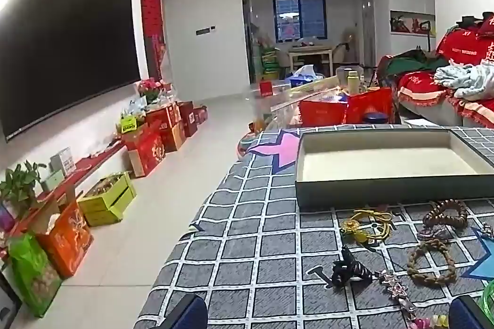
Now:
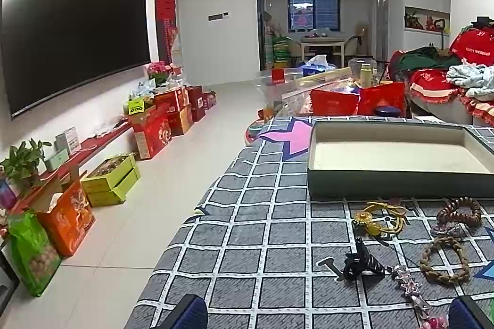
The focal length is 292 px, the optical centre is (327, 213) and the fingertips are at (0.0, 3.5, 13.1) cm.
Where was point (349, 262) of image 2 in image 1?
[337, 269]
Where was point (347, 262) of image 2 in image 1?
[335, 270]
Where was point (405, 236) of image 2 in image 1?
[392, 241]
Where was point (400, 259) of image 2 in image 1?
[387, 264]
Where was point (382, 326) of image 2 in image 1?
out of view
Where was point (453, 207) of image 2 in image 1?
[438, 210]
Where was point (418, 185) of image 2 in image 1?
[405, 191]
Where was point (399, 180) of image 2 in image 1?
[386, 186]
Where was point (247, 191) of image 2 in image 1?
[238, 206]
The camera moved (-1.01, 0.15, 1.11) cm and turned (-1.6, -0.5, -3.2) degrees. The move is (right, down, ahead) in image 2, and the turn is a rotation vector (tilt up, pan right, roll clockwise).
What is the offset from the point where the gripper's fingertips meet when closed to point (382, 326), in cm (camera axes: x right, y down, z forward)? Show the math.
Match in image 1: out of view, so can't triangulate
Depth by eye ≈ 20.2 cm
Right of the camera ≈ 4.1 cm
Down from the camera ≈ 8.4 cm
Offset = (right, down, depth) - fingertips = (4.1, 8.4, 20.2) - (0.0, 3.5, 13.1) = (4.1, 4.9, 7.1) cm
Between the fingers? no
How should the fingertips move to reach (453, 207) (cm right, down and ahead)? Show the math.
Match in image 1: (438, 210)
Lens distortion: too large to triangulate
Depth by eye ≈ 31.2 cm
Right of the camera ≈ 14.4 cm
Down from the camera ≈ -0.7 cm
Offset = (right, down, depth) - fingertips = (14.4, -0.7, 31.2) - (0.0, 3.5, 13.1) = (14.4, -4.2, 18.1) cm
Between the fingers? no
